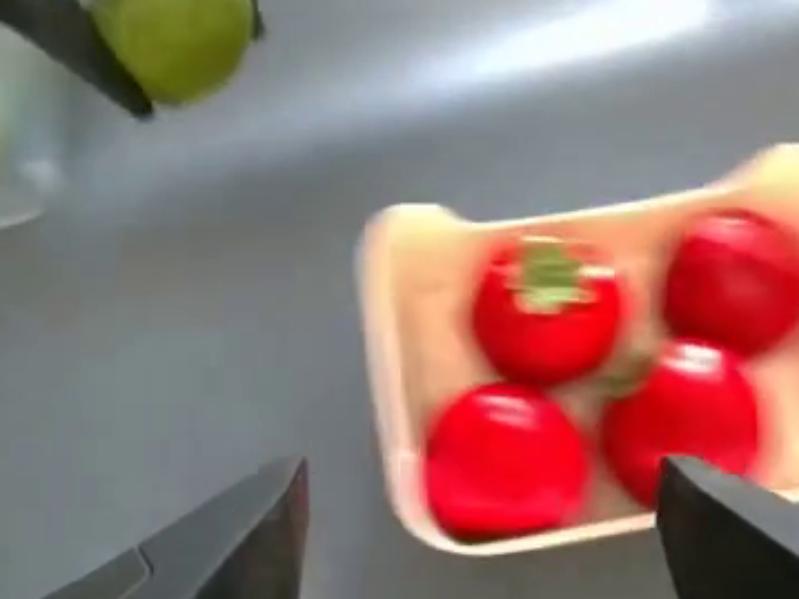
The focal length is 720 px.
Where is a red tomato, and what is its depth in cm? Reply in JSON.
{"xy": [508, 462], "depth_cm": 27.1}
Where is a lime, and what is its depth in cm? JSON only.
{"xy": [176, 18], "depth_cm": 22.1}
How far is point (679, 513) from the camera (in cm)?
9.9
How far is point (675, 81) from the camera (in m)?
0.397
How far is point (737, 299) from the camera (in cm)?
29.4
